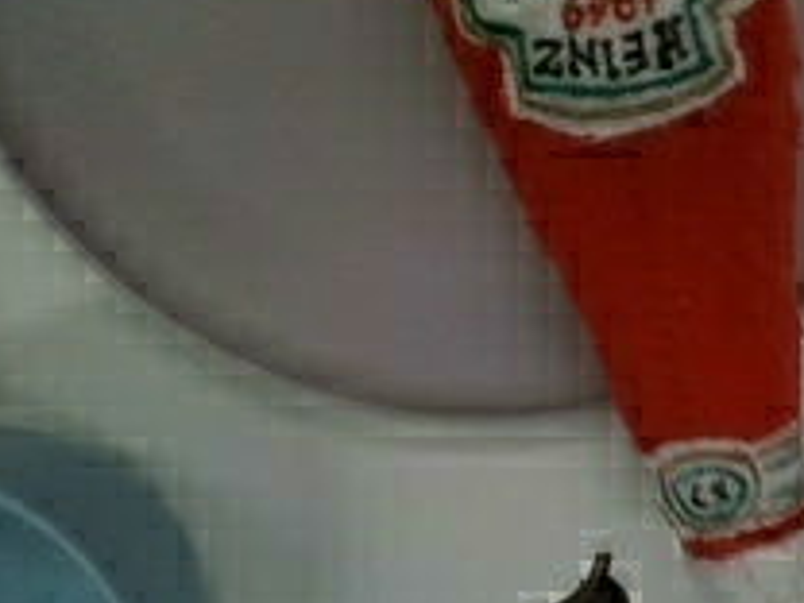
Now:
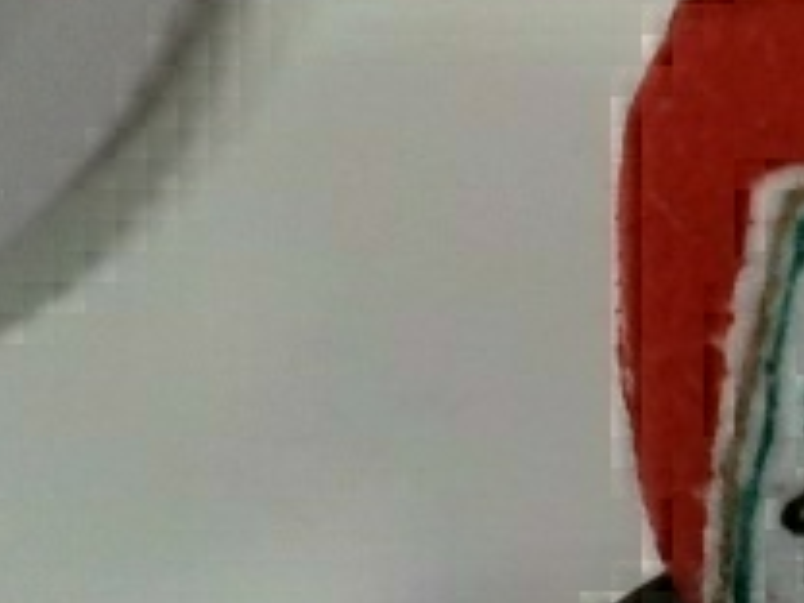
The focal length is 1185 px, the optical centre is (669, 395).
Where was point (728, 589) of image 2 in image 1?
moved
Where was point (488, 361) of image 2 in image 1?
out of view
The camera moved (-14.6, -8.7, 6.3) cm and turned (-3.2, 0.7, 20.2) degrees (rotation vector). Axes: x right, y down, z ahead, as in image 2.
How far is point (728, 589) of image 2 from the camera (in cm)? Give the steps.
Same point in image 1: it moved, so can't triangulate
Depth ≈ 14.4 cm
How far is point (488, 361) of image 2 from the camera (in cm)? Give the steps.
Same point in image 1: out of view, so can't triangulate
Depth ≈ 22.6 cm
